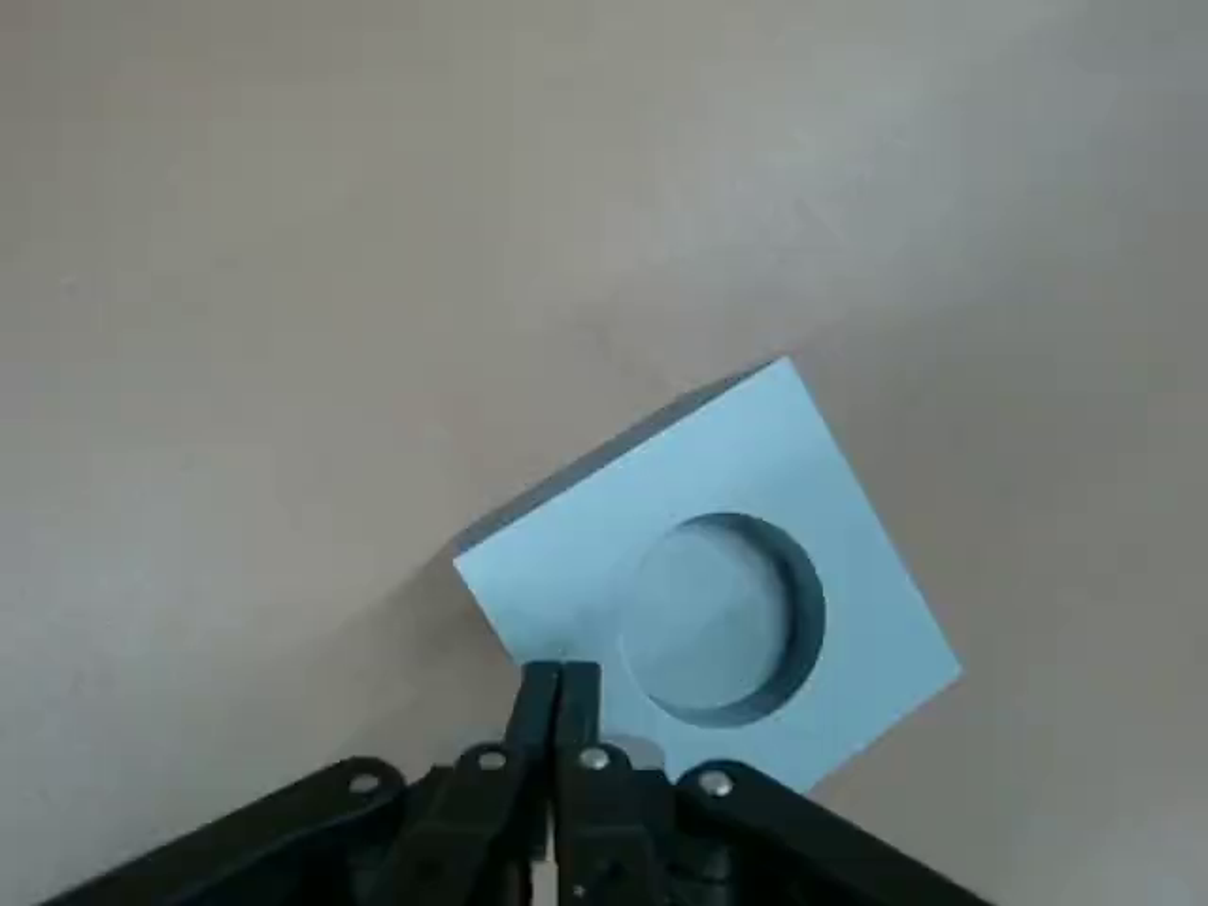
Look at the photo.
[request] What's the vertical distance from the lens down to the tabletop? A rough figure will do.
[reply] It's 236 mm up.
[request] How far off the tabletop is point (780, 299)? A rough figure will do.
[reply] It's 0 mm up.
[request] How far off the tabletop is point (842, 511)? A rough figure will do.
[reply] Its height is 79 mm.
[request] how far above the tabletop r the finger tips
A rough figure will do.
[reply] The tips are 80 mm up.
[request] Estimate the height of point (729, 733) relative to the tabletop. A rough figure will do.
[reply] Its height is 79 mm.
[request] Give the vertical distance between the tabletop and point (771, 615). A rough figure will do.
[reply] It's 67 mm up.
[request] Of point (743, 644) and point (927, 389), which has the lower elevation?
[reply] It's point (927, 389).
